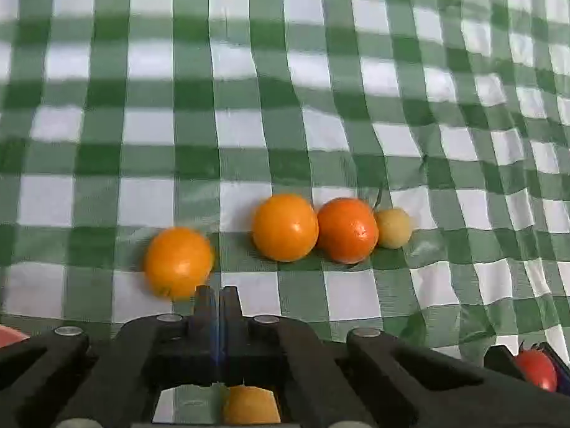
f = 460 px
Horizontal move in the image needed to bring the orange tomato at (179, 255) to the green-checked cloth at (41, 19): left.
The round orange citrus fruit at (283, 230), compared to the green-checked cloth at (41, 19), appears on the right side in the image.
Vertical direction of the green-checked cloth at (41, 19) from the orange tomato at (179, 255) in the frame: up
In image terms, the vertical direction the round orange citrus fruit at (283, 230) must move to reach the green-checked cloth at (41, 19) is up.
